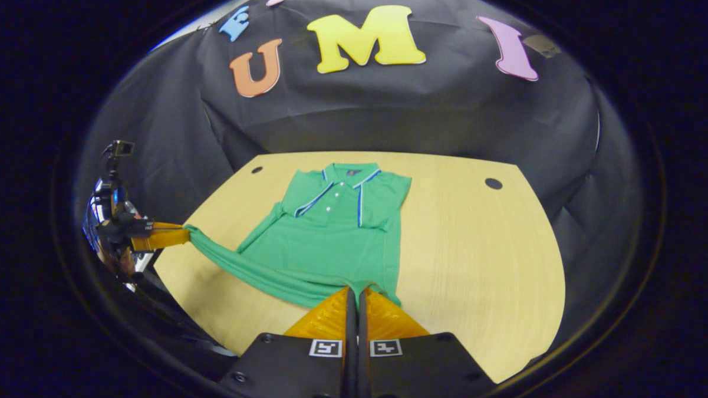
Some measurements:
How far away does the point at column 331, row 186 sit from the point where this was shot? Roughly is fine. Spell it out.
Five hundred twenty-one millimetres.
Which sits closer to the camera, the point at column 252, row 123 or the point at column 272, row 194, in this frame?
The point at column 272, row 194.
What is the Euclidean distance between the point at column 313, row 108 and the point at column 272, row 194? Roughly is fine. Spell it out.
Three hundred eighty-one millimetres.
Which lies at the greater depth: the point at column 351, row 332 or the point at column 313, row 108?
The point at column 313, row 108.
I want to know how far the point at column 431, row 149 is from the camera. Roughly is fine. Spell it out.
Five hundred eighty-nine millimetres.
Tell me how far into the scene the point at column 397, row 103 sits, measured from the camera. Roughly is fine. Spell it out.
Five hundred ten millimetres.
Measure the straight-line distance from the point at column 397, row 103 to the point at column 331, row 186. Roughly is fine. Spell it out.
Three hundred fifty-nine millimetres.
